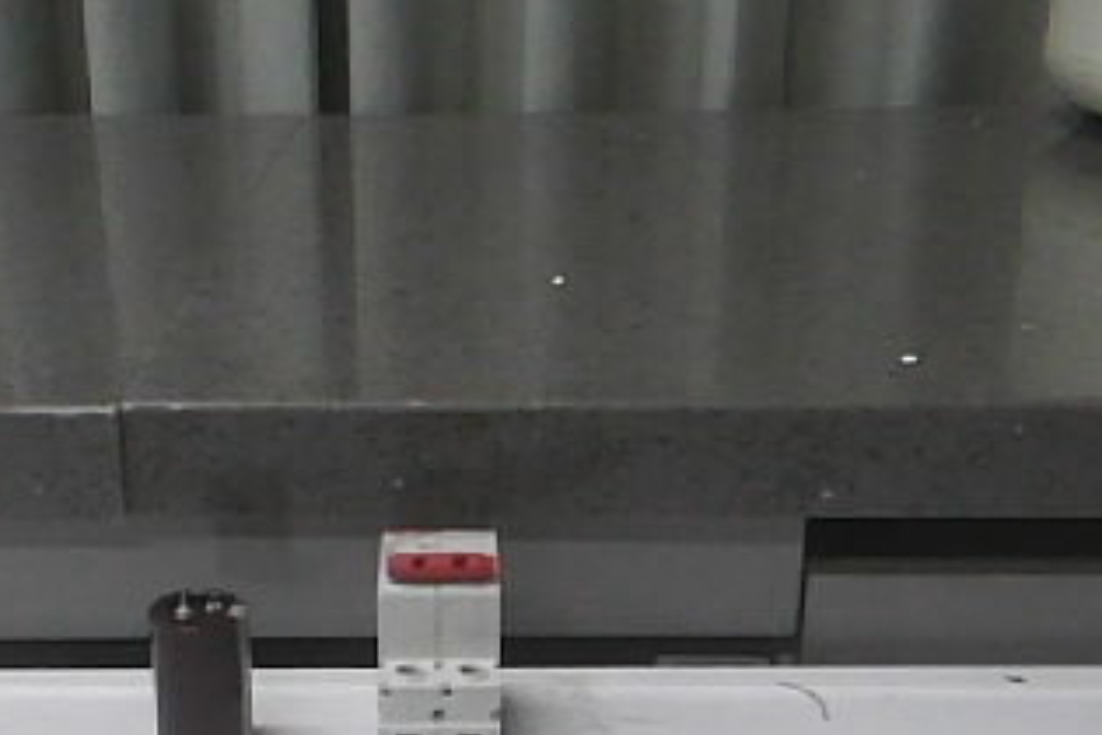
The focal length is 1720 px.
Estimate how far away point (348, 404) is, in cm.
56.8
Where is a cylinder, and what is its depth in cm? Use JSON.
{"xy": [201, 680], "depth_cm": 51.7}
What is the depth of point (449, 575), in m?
0.496
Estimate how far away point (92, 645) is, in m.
0.612
